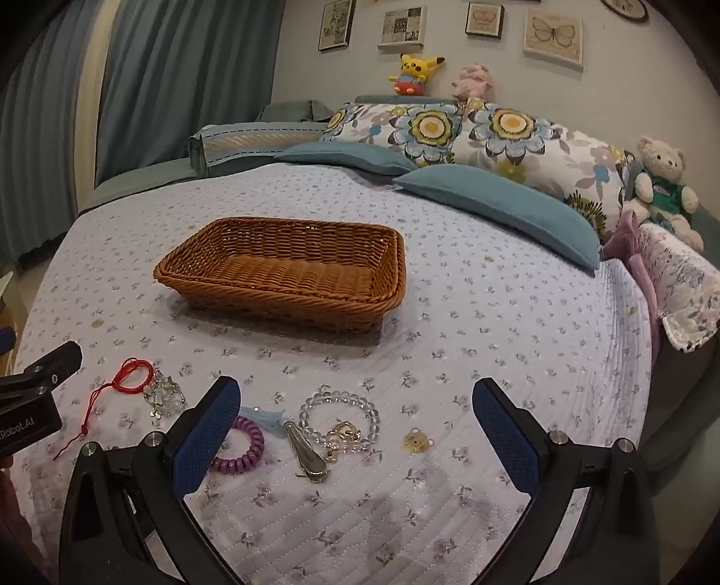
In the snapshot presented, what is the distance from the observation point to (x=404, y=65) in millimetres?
1000

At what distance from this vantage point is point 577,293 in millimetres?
417

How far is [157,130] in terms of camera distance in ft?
4.66

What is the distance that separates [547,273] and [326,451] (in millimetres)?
529

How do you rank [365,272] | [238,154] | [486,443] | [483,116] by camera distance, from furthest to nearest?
[238,154] → [483,116] → [365,272] → [486,443]

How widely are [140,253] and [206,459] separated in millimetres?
501

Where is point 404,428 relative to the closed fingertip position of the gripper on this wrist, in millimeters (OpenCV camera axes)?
(34, 62, 66)

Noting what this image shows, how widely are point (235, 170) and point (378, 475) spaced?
49.63 inches

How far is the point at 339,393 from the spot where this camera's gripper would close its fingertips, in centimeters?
10.4

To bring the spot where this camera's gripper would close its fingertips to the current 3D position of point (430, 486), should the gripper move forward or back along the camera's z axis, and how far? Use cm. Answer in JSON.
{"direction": "forward", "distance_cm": 2.4}

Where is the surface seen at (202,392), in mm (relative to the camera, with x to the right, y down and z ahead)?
(-135, 79, 202)

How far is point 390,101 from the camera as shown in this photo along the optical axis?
1.09 metres

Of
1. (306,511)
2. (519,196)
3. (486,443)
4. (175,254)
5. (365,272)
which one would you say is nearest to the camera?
(306,511)

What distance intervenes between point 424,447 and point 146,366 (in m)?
0.26

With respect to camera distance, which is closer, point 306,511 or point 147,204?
point 306,511

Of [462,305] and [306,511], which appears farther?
[462,305]

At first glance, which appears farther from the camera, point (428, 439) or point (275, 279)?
point (275, 279)

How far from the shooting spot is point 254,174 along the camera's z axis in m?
0.95

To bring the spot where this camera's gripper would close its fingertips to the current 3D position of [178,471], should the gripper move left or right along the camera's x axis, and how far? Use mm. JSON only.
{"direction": "left", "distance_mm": 51}

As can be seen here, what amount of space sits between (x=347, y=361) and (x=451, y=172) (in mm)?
707

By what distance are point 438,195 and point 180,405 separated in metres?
0.76

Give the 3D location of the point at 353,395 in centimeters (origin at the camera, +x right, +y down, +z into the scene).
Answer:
(-0.5, 7.9, 22.1)

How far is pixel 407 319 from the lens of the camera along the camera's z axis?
0.31 meters

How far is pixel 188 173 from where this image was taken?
44.76 inches

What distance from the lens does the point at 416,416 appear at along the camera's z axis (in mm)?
204

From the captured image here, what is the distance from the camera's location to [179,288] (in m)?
0.25

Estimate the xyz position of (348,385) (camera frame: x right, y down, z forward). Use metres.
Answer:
(-0.009, 0.073, 0.230)
